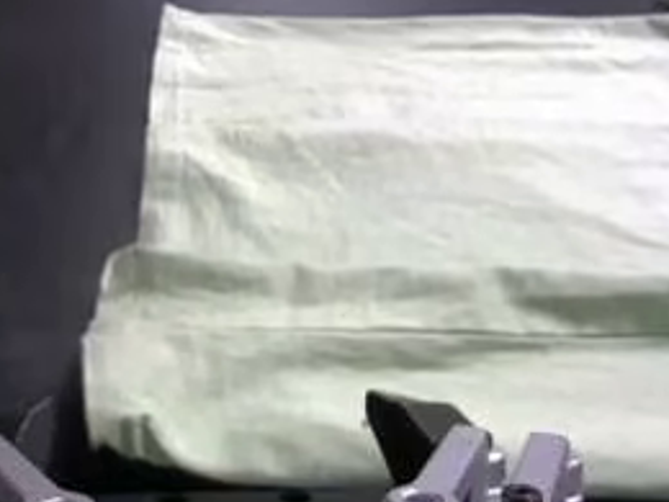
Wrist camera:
Taking 22 cm as the threshold, is pixel x=521, y=135 beyond it from the camera? Answer in JSON. -> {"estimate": true}
In this picture, how far from the camera is pixel x=649, y=135 (cm)? Answer in JSON. -> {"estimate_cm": 44.2}
Is pixel x=153, y=243 or pixel x=153, y=52 the nearer one? Answer in JSON. -> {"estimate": "pixel x=153, y=243"}
Estimate the distance between the camera and pixel x=531, y=397. Answer in cm. Answer in JSON. -> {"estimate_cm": 29.7}
Pixel x=214, y=266 to pixel x=595, y=235, how far (cm)? Answer in JSON. -> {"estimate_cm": 15.6}
Estimate the real-world distance between pixel x=153, y=52 and pixel x=649, y=135. Answer in cm. Answer in JSON. -> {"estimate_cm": 26.2}
Depth of pixel x=214, y=266 from the viewer (cm)? Answer in JSON. -> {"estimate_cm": 32.2}
Depth to pixel x=595, y=235, please. Answer in cm. Answer in JSON. -> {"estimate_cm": 36.5}
